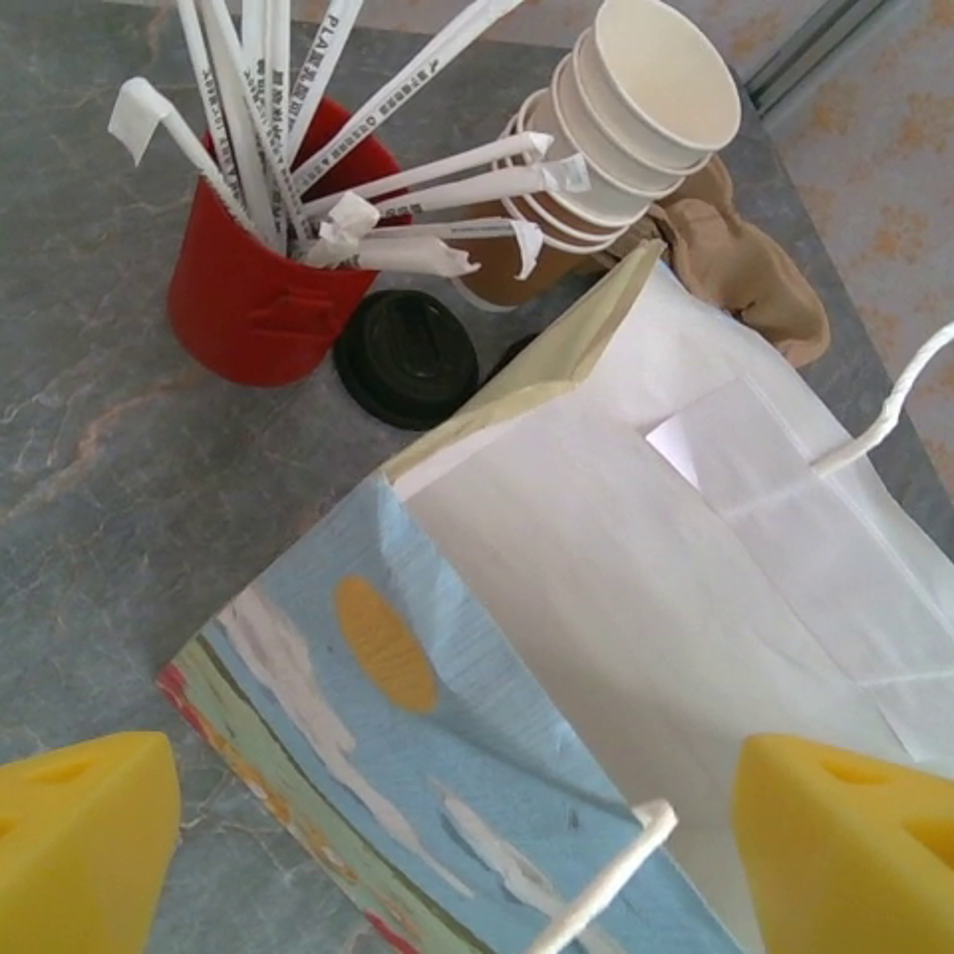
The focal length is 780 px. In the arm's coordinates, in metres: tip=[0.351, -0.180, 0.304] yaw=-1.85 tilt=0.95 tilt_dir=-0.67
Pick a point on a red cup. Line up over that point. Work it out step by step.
Red cup: at (257, 317)
Where the gripper would land: (141, 797)
Offset right in the picture: about 0.012 m
Offset up in the picture: about 0.200 m
Picture right, in the arm's axes = (cos(yaw), sin(yaw)) = (cos(-1.85), sin(-1.85)) = (-0.276, -0.961)
Picture up, in the arm's axes = (-sin(yaw), cos(yaw)) = (0.961, -0.276)
Move = offset right * picture right + offset up * picture up = 0.012 * (-0.276, -0.961) + 0.200 * (0.961, -0.276) = (0.189, -0.067) m
Target = tip + move = (0.351, -0.180) + (0.189, -0.067) = (0.540, -0.247) m
Length of the move = sqrt(0.189^2 + (-0.067)^2) = 0.201 m
Lined up before moving (within 0.02 m)? 0.201 >= 0.02, so no
